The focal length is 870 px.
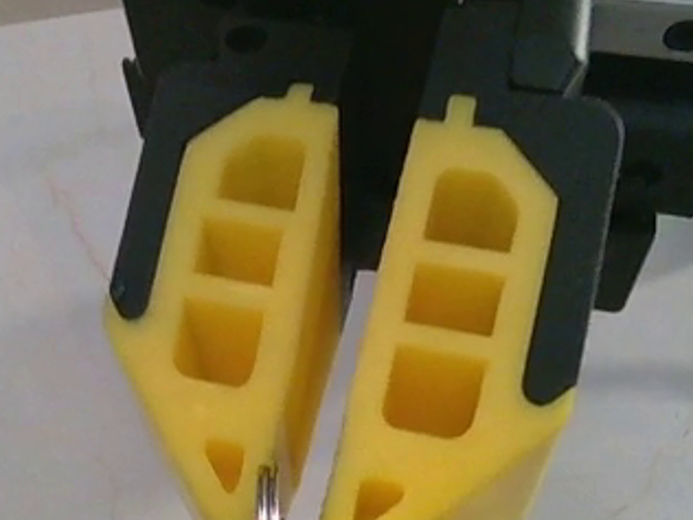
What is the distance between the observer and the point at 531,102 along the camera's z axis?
11.6 centimetres

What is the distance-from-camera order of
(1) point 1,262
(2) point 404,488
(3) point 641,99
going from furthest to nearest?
(1) point 1,262 > (3) point 641,99 > (2) point 404,488

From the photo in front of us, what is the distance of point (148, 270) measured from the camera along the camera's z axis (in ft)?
0.368

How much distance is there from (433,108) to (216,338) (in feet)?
0.138

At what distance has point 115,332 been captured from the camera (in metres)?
0.110

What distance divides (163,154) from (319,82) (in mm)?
24

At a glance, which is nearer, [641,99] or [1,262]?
[641,99]

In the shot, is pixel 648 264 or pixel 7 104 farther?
pixel 7 104

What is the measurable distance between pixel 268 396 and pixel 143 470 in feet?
0.840

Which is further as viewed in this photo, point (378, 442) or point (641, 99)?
point (641, 99)

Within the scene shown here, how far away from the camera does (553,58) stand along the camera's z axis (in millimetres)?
118

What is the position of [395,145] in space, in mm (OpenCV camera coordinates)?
(8, -19, 143)

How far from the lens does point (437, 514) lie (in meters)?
0.101

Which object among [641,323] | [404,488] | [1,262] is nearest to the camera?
[404,488]

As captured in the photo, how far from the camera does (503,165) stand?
11.3cm

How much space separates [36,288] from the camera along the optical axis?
419mm

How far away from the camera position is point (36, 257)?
0.434 metres

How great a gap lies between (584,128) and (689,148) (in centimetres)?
3.6

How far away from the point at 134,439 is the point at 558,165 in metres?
0.280

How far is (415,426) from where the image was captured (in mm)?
113

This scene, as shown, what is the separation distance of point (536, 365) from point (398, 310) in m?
0.017

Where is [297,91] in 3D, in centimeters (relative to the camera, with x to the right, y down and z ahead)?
(-0.7, -2.4, 12.1)

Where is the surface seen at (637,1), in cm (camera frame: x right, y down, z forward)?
(4.2, -3.7, 12.9)
